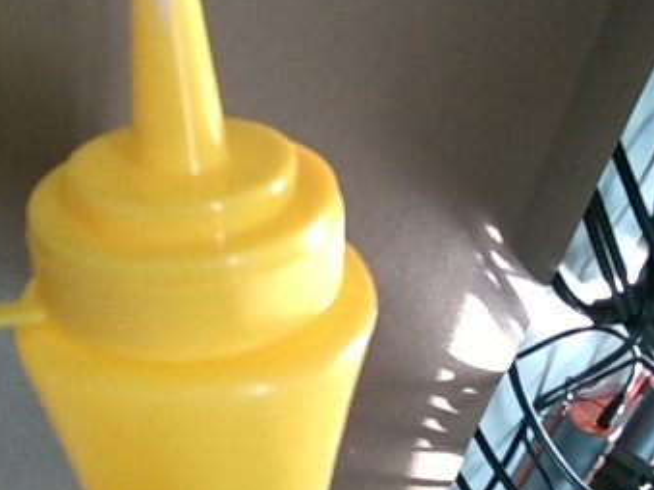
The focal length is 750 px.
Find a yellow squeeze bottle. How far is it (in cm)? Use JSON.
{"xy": [203, 292], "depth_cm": 9.2}
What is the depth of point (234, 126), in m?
0.104
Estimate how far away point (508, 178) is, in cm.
28.3
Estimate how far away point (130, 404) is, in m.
0.093
